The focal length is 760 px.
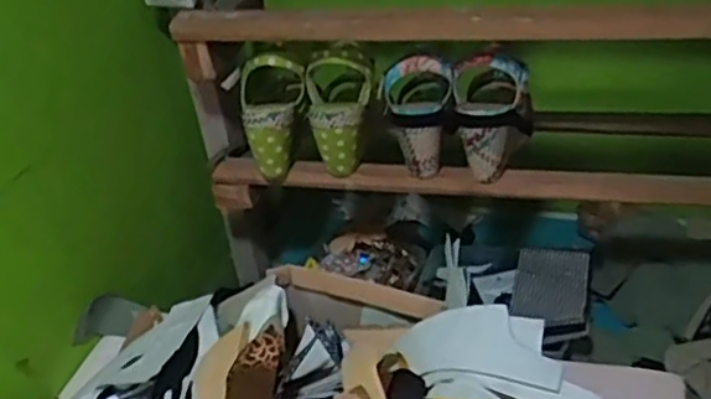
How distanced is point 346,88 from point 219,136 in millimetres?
183

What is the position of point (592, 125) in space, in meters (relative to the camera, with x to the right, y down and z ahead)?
(0.310, -0.096, 0.989)

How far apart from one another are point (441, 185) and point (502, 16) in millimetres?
212

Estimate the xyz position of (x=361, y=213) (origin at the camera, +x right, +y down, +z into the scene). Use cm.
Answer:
(0.9, 2.4, 128.9)

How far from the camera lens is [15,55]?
79.1 centimetres

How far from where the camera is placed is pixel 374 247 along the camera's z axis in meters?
1.090

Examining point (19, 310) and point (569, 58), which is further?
point (569, 58)

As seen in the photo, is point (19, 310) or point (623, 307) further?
point (623, 307)

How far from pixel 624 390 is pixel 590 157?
403 mm

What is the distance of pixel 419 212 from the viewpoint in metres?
1.258

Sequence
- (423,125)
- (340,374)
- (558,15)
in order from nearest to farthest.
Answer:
(340,374), (558,15), (423,125)

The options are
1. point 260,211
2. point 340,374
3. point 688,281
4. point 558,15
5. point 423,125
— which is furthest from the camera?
point 260,211

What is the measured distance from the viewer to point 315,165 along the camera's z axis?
36.27 inches

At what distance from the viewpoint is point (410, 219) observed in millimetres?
1264

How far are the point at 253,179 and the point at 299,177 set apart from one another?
60mm

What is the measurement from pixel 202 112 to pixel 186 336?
37.8 centimetres

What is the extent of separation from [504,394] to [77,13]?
63.3cm

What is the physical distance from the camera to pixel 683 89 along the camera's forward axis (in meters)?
1.105

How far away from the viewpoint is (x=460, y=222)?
1.249 metres

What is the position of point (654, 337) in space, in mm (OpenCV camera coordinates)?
(378, 175, 956)

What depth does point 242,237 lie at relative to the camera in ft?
3.737

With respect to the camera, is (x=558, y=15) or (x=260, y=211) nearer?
(x=558, y=15)

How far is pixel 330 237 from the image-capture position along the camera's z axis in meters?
1.159
